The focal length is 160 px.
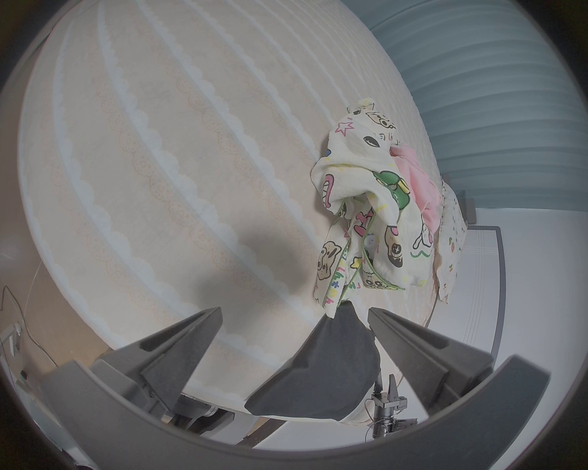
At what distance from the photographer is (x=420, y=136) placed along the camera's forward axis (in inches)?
21.66

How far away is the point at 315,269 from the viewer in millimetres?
204

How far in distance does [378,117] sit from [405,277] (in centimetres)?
21.0

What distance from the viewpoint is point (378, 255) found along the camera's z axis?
14.5cm

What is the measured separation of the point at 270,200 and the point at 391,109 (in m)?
0.517

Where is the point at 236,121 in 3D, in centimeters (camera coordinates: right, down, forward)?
(-5.9, -11.9, 14.0)

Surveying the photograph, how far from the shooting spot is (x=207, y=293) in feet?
0.434

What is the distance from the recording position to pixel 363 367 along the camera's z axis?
0.254 metres

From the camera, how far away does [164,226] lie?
0.112m

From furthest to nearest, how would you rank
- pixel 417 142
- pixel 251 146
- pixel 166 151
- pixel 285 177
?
pixel 417 142 > pixel 285 177 > pixel 251 146 > pixel 166 151

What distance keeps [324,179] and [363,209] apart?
0.057 meters

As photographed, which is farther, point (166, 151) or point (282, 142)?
point (282, 142)

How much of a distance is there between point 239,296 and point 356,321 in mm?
202

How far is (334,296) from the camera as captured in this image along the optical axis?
0.165 metres

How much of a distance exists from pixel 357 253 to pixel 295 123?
17.8cm

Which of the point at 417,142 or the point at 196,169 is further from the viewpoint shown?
the point at 417,142

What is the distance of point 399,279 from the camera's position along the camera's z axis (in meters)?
0.138

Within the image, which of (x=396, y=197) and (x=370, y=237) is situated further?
(x=370, y=237)

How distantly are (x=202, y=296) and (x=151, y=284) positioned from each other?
48 millimetres

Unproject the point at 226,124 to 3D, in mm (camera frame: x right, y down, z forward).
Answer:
(-67, -112, 134)

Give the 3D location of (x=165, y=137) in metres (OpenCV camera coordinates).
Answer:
(-0.114, -0.088, 0.105)

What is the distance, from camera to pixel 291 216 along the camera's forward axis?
0.181 m

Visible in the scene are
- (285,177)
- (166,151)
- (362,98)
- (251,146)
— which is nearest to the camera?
(166,151)
